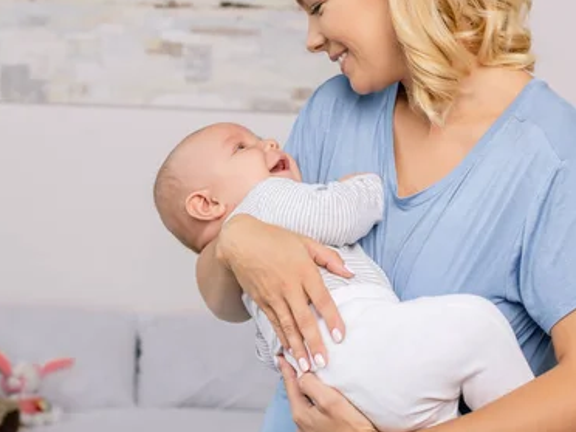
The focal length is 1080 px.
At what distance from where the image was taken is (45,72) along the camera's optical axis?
3.61 m

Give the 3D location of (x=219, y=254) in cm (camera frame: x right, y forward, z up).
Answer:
(-9, 136, -5)

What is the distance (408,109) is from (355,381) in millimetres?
419

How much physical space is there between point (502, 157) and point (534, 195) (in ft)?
0.21

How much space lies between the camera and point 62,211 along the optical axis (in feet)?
11.9

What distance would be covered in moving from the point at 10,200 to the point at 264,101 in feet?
2.99

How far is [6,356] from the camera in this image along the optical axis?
3.41 m

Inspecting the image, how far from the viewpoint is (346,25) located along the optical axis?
53.0 inches

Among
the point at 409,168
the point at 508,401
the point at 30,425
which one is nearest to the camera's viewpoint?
the point at 508,401

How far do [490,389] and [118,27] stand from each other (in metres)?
2.66

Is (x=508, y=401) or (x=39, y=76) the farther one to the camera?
(x=39, y=76)

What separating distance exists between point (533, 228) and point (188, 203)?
0.51m

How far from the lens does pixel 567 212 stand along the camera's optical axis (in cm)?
121

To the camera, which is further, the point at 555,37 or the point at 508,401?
the point at 555,37

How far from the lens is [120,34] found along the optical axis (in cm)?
361

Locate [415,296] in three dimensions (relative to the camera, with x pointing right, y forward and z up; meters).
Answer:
(0.15, 1.32, -0.10)

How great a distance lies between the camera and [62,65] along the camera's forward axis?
3608 millimetres

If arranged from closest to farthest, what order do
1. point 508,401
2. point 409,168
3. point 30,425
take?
point 508,401, point 409,168, point 30,425

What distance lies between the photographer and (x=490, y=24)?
4.36ft

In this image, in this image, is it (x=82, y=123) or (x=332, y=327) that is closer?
(x=332, y=327)

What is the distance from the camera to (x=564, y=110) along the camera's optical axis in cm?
127

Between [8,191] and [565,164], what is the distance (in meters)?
2.70

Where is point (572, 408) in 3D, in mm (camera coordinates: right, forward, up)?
(295, 1137, -199)
